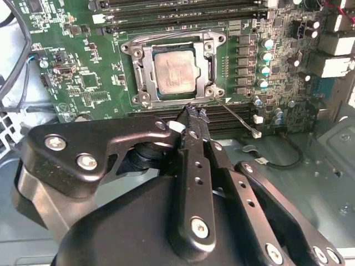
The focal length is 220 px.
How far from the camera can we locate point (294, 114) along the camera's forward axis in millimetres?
258

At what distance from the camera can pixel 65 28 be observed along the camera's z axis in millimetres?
207

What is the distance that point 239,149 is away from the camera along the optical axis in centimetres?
26.5

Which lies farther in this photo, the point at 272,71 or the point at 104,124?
the point at 272,71

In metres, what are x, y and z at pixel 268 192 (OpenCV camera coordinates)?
(0.043, 0.028, 0.102)

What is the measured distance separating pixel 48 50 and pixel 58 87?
0.127 ft

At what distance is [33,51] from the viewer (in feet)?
0.717

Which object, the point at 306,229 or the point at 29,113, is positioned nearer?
the point at 306,229

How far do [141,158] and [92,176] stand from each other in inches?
1.66

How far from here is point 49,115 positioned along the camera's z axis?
0.275 metres

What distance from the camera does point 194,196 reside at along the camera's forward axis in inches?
2.86

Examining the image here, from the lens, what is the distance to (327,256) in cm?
7.7

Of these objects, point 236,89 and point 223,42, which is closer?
point 223,42

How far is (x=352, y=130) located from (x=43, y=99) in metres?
0.328

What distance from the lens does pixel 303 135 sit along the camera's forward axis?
0.875 ft

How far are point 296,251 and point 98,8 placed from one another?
21.7 centimetres

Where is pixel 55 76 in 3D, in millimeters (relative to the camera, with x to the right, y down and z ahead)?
(-129, -60, 233)
